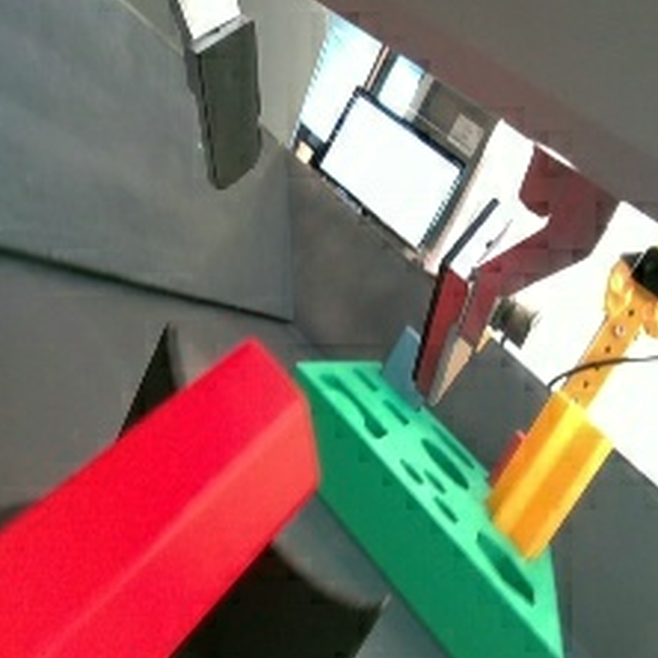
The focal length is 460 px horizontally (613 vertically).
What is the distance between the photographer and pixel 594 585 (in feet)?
1.586

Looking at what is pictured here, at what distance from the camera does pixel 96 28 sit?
39.2 centimetres

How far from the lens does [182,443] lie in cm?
12.8

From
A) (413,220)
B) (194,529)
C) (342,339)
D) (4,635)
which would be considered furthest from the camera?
(413,220)

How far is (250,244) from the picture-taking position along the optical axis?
1.873 ft

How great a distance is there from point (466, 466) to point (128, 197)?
378mm

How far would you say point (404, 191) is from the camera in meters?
2.329

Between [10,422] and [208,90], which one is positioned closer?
[208,90]

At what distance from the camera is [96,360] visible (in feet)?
0.935

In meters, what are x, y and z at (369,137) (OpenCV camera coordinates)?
(0.205, -0.745, 2.434)

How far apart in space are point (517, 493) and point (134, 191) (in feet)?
1.261

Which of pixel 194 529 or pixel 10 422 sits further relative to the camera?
pixel 10 422

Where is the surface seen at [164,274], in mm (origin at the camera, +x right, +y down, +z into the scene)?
(-154, -38, 424)

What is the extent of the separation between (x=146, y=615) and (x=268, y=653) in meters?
0.064

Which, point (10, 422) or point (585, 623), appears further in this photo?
point (585, 623)

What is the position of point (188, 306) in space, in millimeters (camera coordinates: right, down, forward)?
(-137, -16, 444)

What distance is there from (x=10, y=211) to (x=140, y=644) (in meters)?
0.277

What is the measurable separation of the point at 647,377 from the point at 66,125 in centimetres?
187.5

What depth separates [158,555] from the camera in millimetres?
112

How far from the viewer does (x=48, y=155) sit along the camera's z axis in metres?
0.331

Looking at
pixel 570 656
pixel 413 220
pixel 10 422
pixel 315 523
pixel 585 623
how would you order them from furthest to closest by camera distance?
pixel 413 220 > pixel 585 623 > pixel 570 656 > pixel 315 523 > pixel 10 422

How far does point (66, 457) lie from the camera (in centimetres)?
21.3
